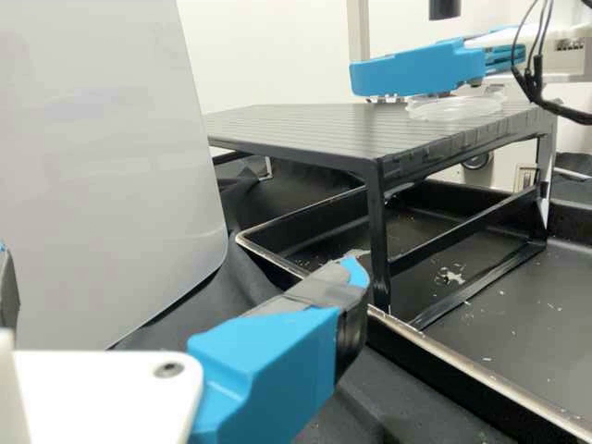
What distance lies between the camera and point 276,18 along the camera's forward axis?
105.2 centimetres

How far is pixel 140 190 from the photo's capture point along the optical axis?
373 millimetres

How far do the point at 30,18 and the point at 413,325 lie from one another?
1.188 ft

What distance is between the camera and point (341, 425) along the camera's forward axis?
0.263 m

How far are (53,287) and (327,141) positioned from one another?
0.806ft

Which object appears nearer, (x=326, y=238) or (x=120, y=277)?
(x=120, y=277)

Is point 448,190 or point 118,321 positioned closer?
point 118,321

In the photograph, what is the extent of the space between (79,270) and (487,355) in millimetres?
320

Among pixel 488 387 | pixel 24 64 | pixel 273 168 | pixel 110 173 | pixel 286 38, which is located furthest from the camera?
pixel 286 38

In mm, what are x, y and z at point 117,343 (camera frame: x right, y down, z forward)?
(-158, 108, 375)

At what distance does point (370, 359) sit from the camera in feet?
1.026

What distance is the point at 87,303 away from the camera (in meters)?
0.345

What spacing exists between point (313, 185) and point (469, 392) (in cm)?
53.3

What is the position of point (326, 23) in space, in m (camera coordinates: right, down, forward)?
(0.082, -0.493, 1.030)

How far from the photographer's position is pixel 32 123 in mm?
294

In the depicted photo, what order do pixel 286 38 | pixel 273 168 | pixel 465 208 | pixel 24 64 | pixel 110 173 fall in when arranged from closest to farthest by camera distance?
pixel 24 64
pixel 110 173
pixel 465 208
pixel 273 168
pixel 286 38

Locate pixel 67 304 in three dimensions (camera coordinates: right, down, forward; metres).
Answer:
(-0.179, 0.064, 0.330)

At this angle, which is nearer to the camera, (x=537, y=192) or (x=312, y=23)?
(x=537, y=192)

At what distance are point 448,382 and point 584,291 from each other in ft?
0.606

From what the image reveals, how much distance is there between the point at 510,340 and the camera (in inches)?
12.48

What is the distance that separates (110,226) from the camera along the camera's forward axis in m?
0.354

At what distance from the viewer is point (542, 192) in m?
0.423

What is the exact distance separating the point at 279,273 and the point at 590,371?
0.247 m
